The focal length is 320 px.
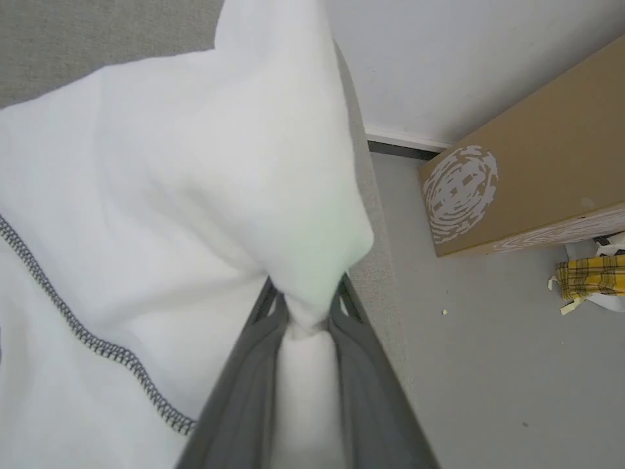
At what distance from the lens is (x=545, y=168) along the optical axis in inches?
22.54

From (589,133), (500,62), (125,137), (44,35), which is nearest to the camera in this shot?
(125,137)

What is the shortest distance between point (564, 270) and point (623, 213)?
1.485ft

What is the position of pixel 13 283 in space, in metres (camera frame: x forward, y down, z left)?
(0.130, 0.021, 0.126)

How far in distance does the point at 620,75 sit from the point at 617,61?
24 millimetres

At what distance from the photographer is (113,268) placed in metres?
0.114

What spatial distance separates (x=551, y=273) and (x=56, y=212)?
1.130m

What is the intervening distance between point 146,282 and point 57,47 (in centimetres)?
20.4

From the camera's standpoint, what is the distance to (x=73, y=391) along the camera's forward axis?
0.122 metres

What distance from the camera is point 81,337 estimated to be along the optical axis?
0.123 metres

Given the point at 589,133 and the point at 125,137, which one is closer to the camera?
the point at 125,137

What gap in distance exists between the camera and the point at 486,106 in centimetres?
71.2

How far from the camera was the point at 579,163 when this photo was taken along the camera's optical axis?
52.8 centimetres

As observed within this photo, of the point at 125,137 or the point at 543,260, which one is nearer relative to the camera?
the point at 125,137

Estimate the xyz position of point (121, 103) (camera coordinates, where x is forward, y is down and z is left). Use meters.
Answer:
(0.116, -0.049, 0.071)

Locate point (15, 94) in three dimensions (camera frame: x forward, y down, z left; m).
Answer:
(0.181, -0.084, 0.177)

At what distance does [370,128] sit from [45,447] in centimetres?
73.6

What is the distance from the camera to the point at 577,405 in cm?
81.1

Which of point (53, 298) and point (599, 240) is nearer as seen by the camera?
point (53, 298)

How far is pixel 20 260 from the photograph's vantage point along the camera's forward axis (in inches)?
5.10

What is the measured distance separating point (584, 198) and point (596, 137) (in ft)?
0.321

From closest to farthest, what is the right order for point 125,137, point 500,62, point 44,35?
1. point 125,137
2. point 44,35
3. point 500,62

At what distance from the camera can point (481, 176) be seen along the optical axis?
682 millimetres
